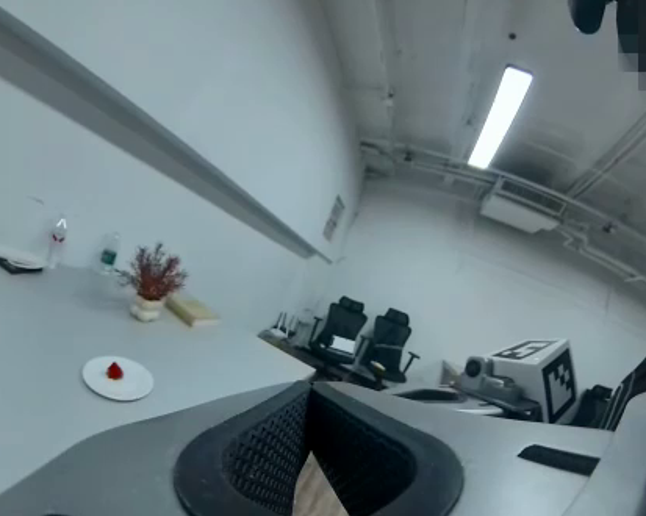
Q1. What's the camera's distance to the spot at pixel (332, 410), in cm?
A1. around 8.8 centimetres

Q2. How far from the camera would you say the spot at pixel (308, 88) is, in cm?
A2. around 164.4 centimetres

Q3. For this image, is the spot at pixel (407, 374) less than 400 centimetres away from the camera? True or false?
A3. true

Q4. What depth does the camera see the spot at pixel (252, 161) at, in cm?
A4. around 139.6 centimetres

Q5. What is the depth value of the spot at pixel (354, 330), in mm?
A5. around 2862 millimetres

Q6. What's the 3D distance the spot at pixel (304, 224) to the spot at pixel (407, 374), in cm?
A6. around 245.3 centimetres

